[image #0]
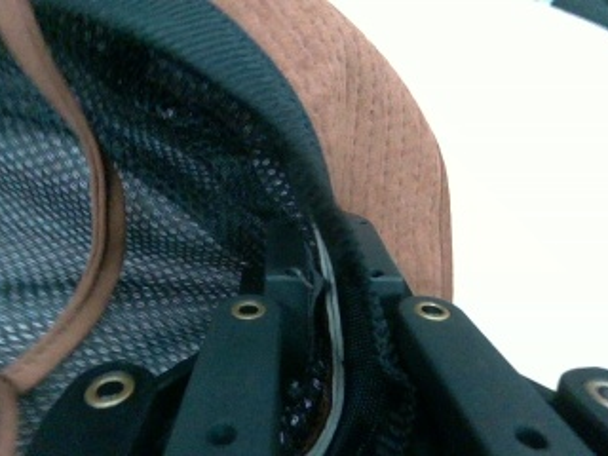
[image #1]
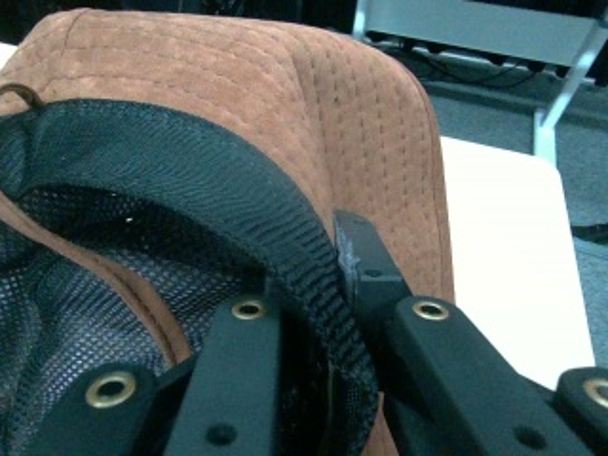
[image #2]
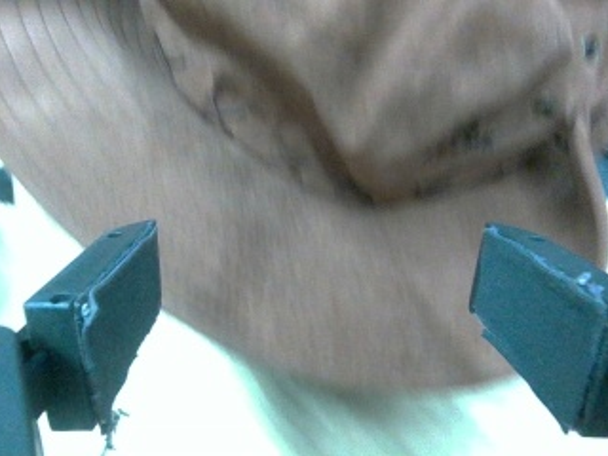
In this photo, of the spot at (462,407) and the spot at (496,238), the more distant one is the spot at (462,407).
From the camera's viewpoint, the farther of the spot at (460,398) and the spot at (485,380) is the spot at (460,398).
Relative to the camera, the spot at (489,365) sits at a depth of 172mm.
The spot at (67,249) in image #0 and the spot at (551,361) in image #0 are 187mm apart.
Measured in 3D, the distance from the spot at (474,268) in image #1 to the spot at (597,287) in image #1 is 989mm.
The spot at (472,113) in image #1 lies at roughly 1687mm from the camera.
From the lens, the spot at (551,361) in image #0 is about 176mm away.
